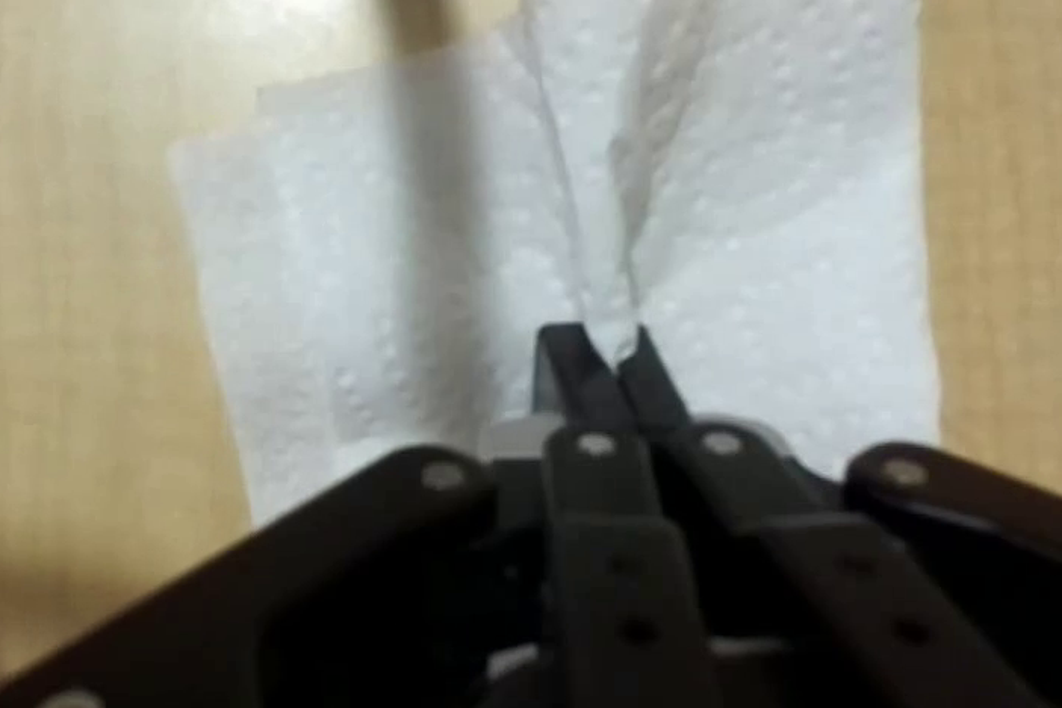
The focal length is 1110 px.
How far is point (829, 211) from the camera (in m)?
0.167
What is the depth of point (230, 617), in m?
0.098
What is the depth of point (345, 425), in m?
0.173
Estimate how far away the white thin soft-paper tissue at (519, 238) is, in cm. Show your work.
True size ≈ 11.2 cm
Edges: (197, 265), (920, 206)
Size in pixels = √((920 - 197)² + (265 - 206)²) = 725 px
Distance = focal length · true size / size in pixels = 1110 · 11.2 / 725 = 17.1 cm
